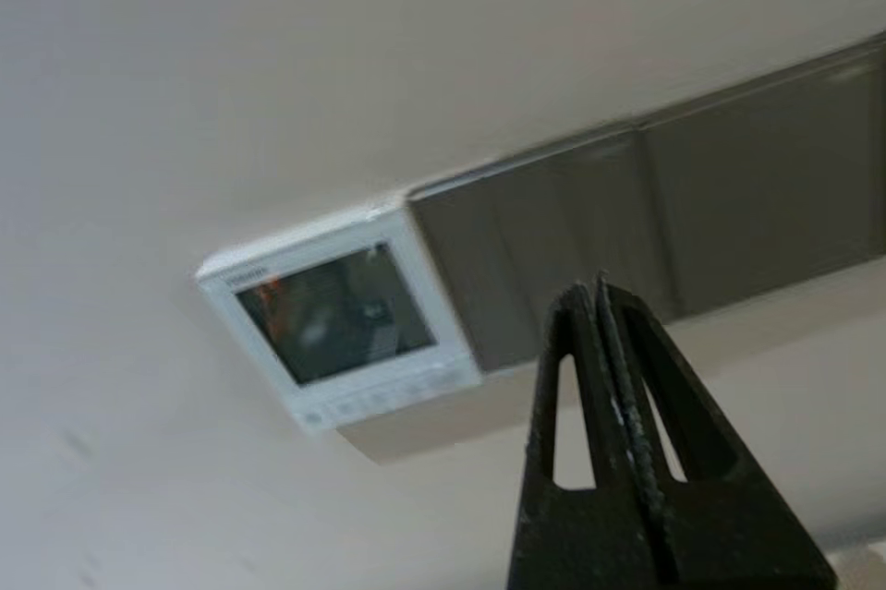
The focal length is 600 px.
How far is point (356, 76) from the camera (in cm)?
20.1
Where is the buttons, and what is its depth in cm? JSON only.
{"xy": [380, 399], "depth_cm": 25.9}
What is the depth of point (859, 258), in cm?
23.8
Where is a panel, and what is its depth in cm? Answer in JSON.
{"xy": [339, 315], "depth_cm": 23.7}
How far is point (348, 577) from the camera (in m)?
0.351
